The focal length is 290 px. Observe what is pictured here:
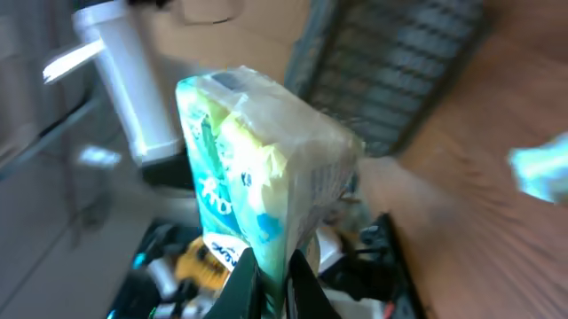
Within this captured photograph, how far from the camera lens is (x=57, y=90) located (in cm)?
278.5

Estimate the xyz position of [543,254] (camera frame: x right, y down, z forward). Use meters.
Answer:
(0.289, 0.107, 0.315)

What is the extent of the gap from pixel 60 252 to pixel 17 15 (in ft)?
8.347

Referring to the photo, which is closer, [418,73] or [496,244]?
[496,244]

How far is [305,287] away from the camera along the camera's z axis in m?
0.067

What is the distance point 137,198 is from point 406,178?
13.878 ft

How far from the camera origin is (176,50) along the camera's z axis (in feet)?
2.739

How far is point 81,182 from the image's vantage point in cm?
349.6

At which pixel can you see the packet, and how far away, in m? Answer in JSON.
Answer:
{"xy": [267, 168], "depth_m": 0.072}

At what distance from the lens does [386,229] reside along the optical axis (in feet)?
1.887

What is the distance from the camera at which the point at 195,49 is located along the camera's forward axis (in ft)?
2.734

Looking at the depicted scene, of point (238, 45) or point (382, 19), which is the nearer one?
point (382, 19)

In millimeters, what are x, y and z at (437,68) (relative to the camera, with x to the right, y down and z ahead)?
(276, -159, 507)

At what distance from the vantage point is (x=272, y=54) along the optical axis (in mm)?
851

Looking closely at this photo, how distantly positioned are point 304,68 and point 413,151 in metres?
0.288

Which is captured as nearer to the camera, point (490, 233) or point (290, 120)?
point (290, 120)

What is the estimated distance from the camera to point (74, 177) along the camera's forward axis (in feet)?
11.082

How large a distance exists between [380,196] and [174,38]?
0.698 metres
